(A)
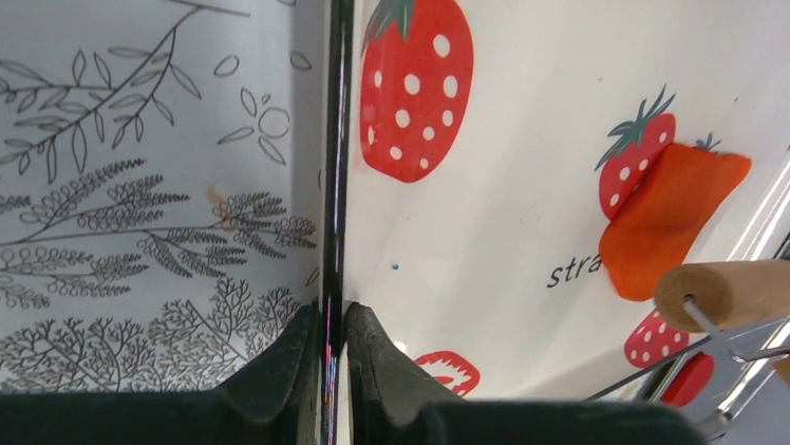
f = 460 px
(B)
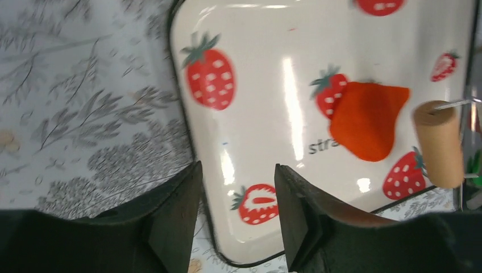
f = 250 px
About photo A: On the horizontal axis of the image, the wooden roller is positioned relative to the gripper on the right.
